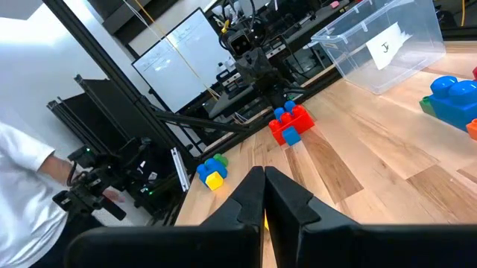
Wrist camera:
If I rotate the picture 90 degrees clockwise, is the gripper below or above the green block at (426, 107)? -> above
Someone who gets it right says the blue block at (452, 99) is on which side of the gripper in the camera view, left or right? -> right
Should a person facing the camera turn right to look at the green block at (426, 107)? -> no
